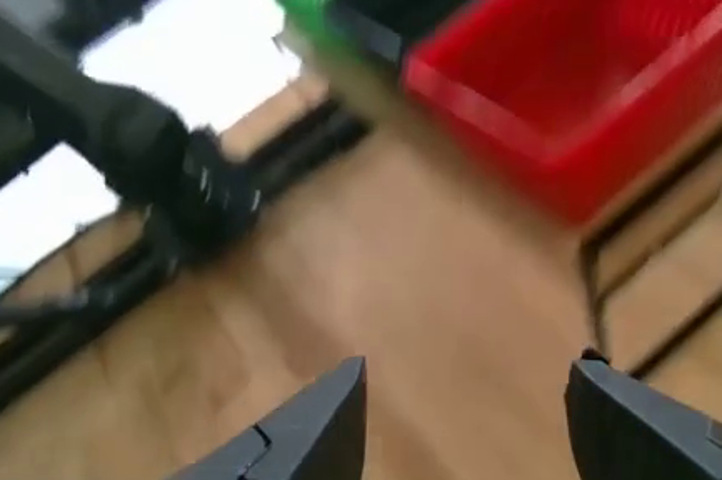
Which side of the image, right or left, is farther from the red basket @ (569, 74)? left
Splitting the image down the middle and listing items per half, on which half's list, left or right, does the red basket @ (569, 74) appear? right
